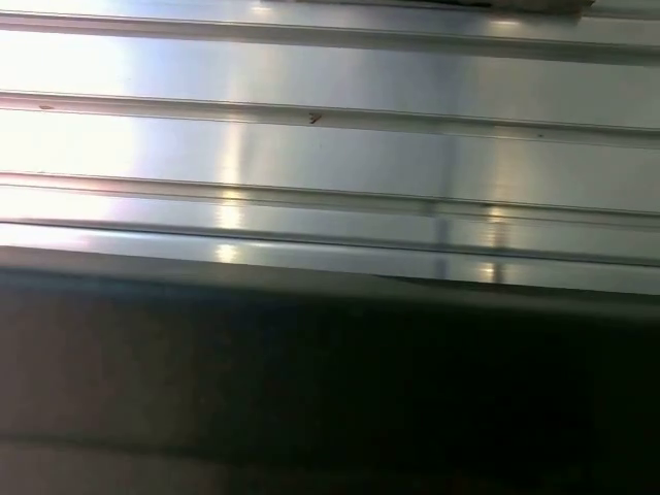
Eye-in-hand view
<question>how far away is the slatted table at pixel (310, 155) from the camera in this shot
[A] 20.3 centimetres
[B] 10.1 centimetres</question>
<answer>[A] 20.3 centimetres</answer>
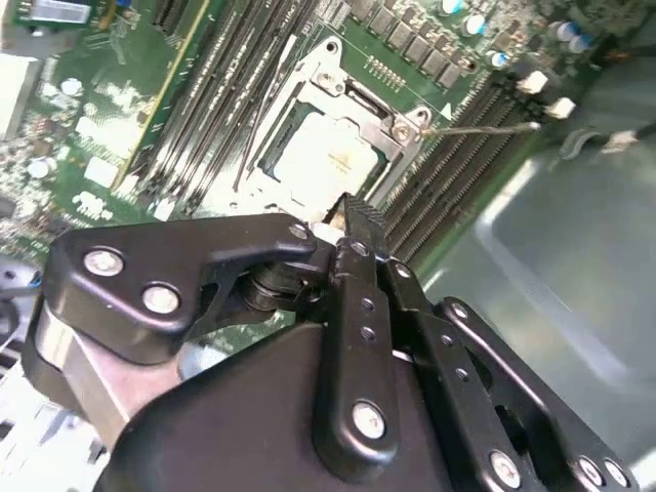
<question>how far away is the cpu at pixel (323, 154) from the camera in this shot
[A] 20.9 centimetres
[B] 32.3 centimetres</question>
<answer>[A] 20.9 centimetres</answer>
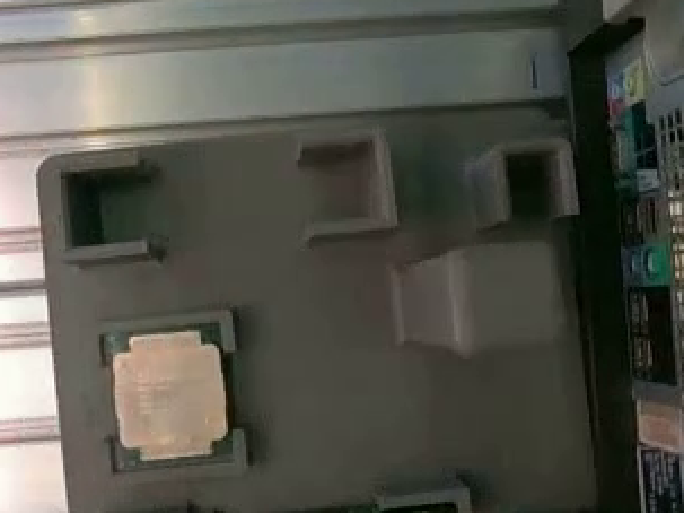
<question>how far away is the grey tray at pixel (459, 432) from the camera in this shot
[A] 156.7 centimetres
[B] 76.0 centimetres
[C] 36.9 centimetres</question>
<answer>[C] 36.9 centimetres</answer>
